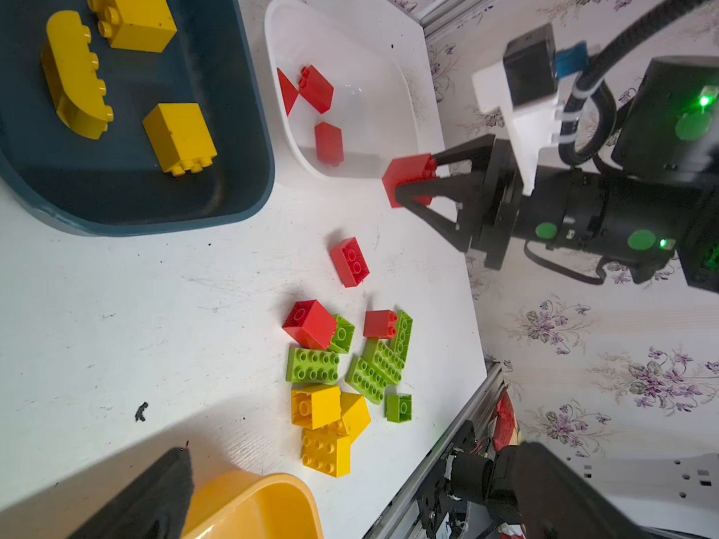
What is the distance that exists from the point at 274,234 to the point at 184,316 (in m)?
0.116

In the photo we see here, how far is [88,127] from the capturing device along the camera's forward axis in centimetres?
22.0

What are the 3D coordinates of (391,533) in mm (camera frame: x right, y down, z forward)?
(41, 319, 427)

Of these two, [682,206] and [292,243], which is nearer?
[682,206]

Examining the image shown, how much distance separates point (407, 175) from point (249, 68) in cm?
15.1

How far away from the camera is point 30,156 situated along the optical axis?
20.6 centimetres

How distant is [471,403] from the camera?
25.31 inches

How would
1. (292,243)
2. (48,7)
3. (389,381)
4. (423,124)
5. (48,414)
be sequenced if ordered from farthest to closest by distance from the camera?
(423,124) > (389,381) > (292,243) > (48,7) > (48,414)

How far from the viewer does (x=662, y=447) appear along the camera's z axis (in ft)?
2.091

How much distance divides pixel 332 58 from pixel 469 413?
0.588 meters

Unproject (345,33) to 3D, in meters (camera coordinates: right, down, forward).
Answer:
(-0.016, -0.248, 0.378)

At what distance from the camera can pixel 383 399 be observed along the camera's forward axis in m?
0.446

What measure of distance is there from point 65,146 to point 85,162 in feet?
0.044

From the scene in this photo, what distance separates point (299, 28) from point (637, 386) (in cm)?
80.3

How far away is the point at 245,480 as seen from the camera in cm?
24.1

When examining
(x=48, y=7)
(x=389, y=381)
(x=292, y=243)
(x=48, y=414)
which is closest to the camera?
(x=48, y=414)

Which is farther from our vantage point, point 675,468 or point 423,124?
point 423,124

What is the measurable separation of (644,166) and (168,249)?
339 mm

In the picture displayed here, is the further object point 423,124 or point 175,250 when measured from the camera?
point 423,124

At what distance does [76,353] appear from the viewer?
0.701 feet

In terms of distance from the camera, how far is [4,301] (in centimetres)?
19.2

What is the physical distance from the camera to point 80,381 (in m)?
0.214

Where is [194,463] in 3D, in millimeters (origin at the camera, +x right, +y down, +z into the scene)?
(-129, 143, 260)
